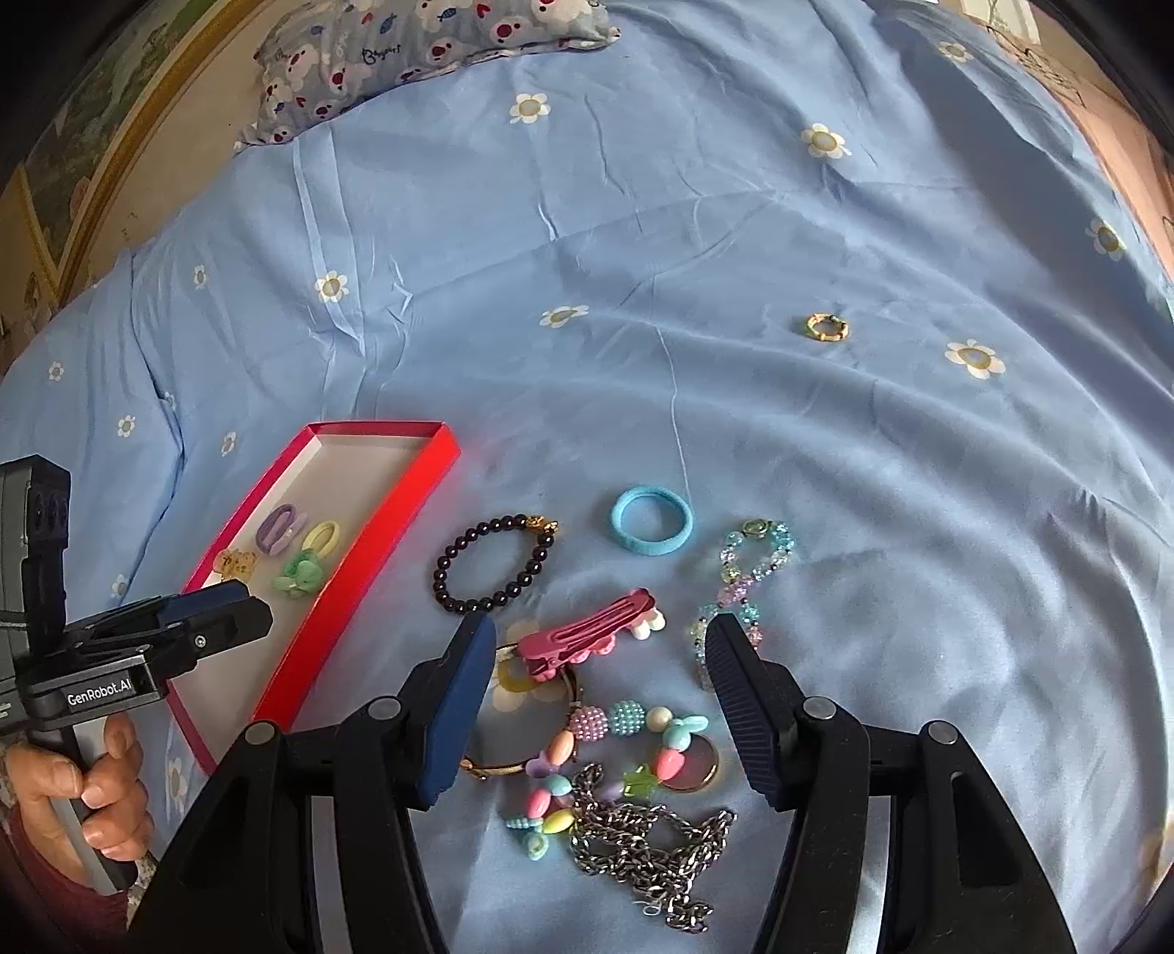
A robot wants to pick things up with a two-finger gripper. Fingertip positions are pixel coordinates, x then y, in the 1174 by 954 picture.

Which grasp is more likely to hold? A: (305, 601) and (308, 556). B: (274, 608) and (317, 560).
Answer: A

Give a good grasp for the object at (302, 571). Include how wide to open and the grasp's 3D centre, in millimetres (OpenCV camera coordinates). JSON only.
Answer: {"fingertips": [[285, 616], [304, 556]], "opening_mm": 48, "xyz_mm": [-202, 54, 251]}

